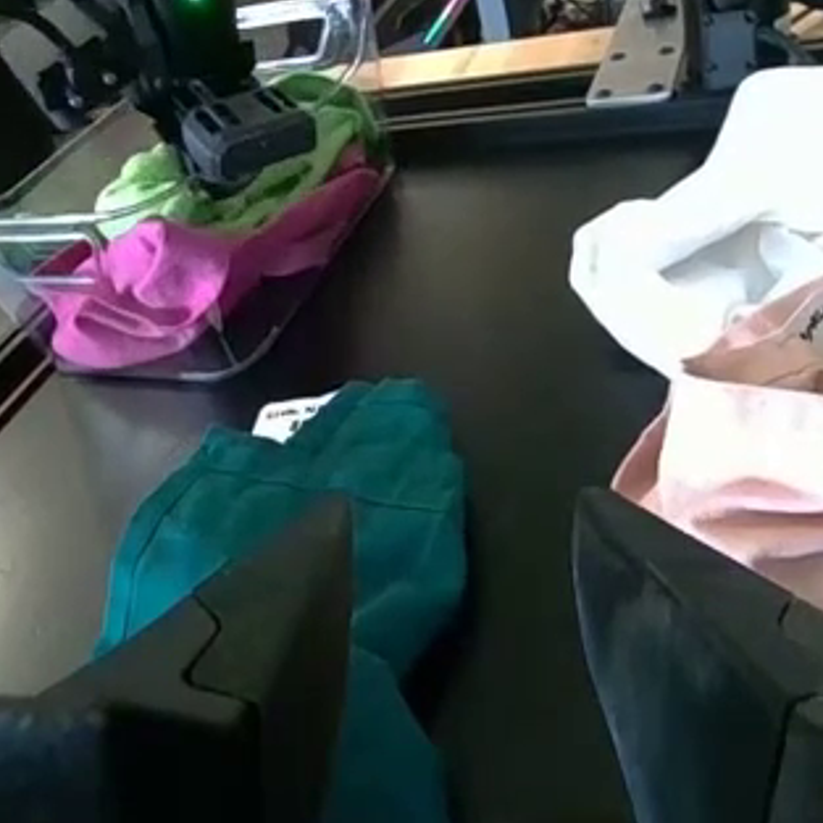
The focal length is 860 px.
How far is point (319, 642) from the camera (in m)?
0.079
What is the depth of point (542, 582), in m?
0.289
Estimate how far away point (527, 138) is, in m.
0.537
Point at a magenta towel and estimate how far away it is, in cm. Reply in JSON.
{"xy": [174, 272], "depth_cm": 39.4}
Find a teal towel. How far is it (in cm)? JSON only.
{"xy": [369, 453], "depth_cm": 33.1}
